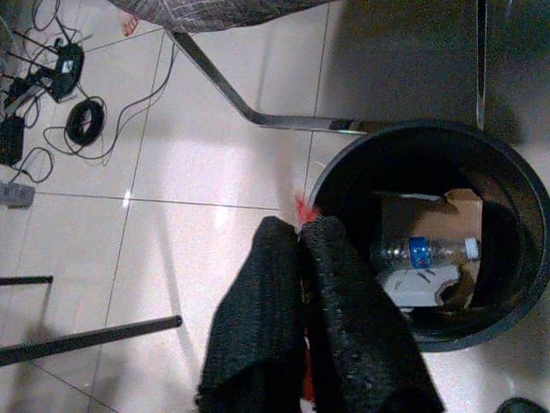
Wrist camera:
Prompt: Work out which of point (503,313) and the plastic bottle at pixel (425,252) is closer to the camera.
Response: point (503,313)

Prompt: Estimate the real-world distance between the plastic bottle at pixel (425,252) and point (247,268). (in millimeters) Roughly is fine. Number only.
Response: 518

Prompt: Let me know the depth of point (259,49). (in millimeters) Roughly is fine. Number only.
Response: 827

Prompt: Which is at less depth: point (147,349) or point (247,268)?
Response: point (247,268)

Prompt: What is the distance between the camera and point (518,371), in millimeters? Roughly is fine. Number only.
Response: 497

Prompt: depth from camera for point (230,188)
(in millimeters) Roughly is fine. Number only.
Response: 804

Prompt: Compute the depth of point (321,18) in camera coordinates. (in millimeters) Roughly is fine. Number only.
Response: 759

